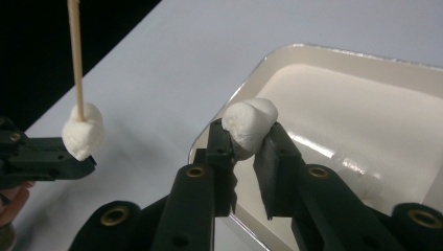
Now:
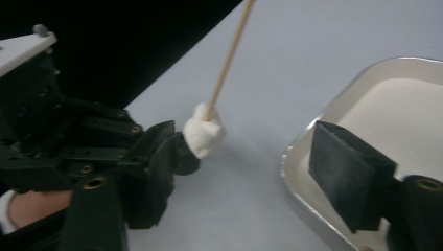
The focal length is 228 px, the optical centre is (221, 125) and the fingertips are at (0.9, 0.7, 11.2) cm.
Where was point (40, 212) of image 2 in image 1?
out of view
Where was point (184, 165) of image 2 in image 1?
[71, 169]
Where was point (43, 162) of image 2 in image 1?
out of view
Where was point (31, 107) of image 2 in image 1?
out of view
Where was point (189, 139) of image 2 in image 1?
[65, 142]
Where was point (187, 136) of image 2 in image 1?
[64, 139]
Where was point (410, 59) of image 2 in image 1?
[300, 45]
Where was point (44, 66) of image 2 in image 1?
out of view
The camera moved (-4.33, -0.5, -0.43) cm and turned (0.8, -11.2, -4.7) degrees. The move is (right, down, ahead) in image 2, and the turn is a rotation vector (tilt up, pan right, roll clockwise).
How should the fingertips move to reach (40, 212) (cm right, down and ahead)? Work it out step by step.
In image 1: out of view, so can't triangulate
Depth ~ 16.8 cm
Right of the camera ~ -13.5 cm
Down from the camera ~ 6.5 cm
From the fingertips = (right, down, depth) - fingertips = (-13.5, 6.5, 16.8) - (0.9, 0.7, 11.2) = (-14.4, 5.8, 5.6) cm
Between the fingers? no
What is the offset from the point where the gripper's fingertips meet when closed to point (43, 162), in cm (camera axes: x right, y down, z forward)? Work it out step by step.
In image 1: out of view, so can't triangulate
Depth ~ 13.6 cm
Right of the camera = (x - centre x) * depth / focal length = (43 - 221) * 13.6 / 228 = -10.6 cm
Down from the camera = (y - centre y) * depth / focal length = (162 - 125) * 13.6 / 228 = 2.2 cm
From the fingertips = (right, down, depth) - fingertips = (-10.6, 2.2, 13.6) - (0.9, 0.7, 11.2) = (-11.5, 1.5, 2.4) cm
Between the fingers? no
